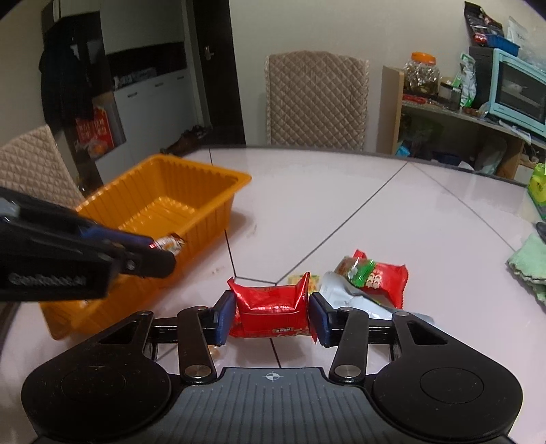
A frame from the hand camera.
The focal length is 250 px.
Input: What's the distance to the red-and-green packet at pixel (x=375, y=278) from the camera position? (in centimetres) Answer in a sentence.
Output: The distance between the lens and the red-and-green packet at pixel (x=375, y=278) is 22.2 cm.
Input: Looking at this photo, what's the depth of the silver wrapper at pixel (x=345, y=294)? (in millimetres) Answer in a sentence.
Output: The z-distance from the camera to the silver wrapper at pixel (x=345, y=294) is 224 mm.
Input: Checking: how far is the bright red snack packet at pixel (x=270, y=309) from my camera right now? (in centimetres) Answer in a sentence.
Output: The estimated depth of the bright red snack packet at pixel (x=270, y=309) from the camera is 13.5 cm.
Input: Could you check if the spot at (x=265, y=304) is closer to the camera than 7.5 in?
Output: Yes
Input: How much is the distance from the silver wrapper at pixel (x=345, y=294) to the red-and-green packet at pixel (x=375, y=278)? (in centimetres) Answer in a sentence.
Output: The silver wrapper at pixel (x=345, y=294) and the red-and-green packet at pixel (x=375, y=278) sit about 3.2 cm from each other.
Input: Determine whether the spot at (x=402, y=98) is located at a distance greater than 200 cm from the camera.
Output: No
